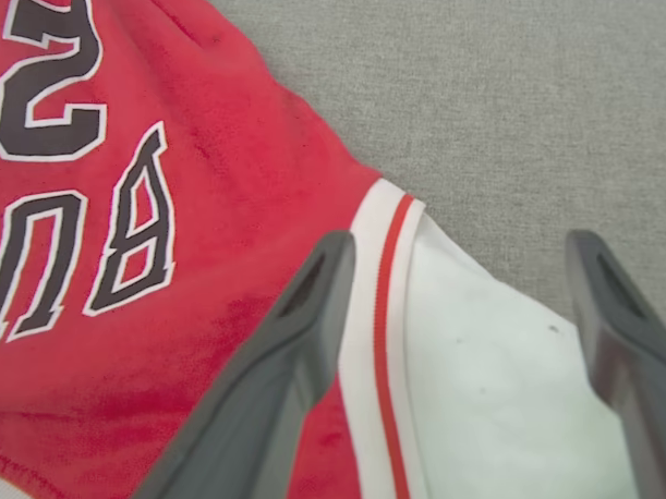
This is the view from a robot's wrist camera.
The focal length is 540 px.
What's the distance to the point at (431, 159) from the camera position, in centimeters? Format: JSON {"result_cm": 21.2}
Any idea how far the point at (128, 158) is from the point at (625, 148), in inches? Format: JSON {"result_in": 7.7}
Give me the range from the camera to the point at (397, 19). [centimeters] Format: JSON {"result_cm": 27.1}
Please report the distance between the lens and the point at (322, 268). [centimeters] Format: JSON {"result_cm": 9.9}
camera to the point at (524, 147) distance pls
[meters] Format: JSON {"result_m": 0.209}
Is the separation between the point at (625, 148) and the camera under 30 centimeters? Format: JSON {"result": true}
